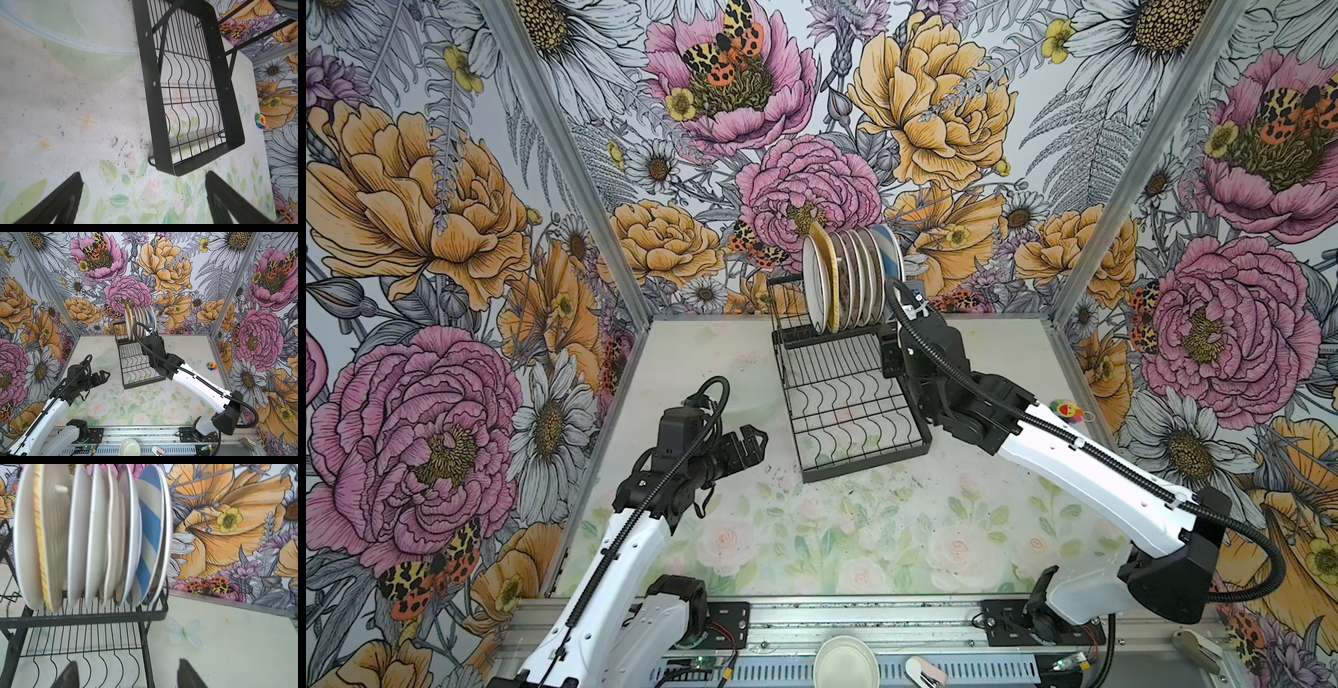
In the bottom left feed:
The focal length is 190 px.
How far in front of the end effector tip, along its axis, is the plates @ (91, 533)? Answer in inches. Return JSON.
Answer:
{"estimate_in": 5.0}
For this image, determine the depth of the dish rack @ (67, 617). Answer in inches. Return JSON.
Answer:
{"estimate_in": 9.7}
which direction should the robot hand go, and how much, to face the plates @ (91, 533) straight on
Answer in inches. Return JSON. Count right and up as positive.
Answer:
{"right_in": -1.4, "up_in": 0.9}
